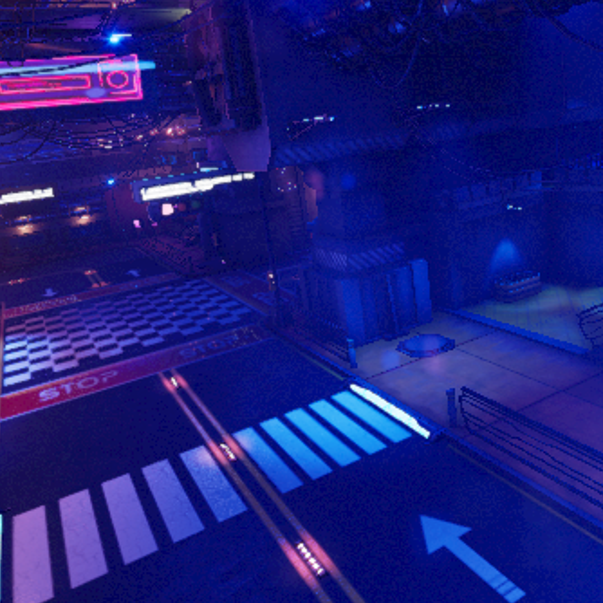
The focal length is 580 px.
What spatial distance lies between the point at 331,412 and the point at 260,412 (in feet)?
7.74

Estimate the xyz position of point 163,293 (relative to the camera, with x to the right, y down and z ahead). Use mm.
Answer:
(-8203, -685, 36646)

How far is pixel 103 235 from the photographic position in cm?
5968

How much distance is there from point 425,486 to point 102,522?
308 inches

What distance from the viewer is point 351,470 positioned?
15106 millimetres

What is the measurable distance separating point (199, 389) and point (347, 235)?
7901 mm

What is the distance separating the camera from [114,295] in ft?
125

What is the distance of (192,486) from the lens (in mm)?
15754

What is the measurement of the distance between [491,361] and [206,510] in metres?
10.3

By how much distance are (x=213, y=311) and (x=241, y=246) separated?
10134mm

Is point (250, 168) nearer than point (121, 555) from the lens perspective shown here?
No

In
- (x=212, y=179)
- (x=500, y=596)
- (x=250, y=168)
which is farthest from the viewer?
(x=212, y=179)

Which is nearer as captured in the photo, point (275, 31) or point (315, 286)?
point (275, 31)

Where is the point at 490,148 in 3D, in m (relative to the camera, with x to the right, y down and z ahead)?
(9.06, -7.34, 26.20)

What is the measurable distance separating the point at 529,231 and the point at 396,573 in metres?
18.5

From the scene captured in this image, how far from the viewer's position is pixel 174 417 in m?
19.8

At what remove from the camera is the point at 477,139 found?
23.4m

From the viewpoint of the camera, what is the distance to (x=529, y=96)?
980 inches

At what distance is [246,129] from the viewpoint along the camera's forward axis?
65.4 ft

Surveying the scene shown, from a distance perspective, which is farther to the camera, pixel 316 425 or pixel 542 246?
pixel 542 246

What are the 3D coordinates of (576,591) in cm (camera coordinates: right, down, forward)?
(496, 514, 1024)

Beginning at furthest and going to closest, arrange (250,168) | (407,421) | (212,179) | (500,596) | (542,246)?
(542,246), (212,179), (250,168), (407,421), (500,596)

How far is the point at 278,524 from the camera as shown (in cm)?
1363
